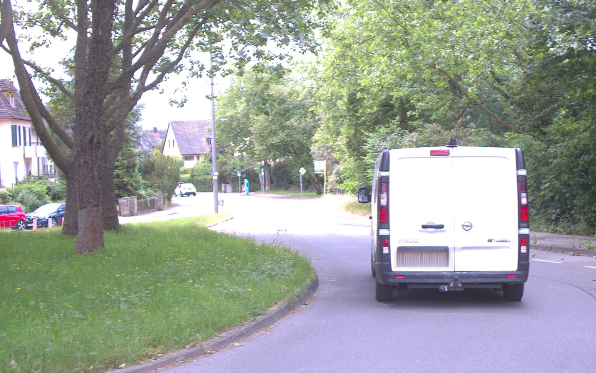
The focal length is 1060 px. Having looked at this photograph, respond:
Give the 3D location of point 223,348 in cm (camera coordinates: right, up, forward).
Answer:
(-66, -150, 968)

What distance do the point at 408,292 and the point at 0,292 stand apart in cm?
473

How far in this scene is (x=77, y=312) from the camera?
1004 centimetres

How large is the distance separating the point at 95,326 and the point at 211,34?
27100mm

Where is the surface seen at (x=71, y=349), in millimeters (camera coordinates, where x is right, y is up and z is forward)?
(-1708, -1262, 8102)

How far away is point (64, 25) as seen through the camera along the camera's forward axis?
3588 centimetres

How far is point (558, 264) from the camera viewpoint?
774 inches

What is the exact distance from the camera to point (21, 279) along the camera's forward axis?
13485 mm

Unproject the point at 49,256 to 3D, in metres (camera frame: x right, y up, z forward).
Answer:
(-4.29, -1.27, 18.54)

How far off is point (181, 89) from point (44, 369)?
83.6 feet

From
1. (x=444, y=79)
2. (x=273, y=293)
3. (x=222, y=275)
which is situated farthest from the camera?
(x=444, y=79)

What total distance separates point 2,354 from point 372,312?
5.67 meters

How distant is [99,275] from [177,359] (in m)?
5.74

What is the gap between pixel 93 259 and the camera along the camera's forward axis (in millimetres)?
17016

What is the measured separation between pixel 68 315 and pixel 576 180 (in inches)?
795

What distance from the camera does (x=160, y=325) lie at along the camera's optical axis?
922cm

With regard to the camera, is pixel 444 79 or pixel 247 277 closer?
pixel 247 277

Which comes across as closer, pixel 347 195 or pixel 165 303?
pixel 165 303

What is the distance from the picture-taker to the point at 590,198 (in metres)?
27.1

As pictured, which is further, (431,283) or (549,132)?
(549,132)

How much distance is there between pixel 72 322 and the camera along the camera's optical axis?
9.58 metres

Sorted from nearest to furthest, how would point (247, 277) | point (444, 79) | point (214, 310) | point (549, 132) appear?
point (214, 310), point (247, 277), point (549, 132), point (444, 79)

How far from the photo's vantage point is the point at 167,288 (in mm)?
12317
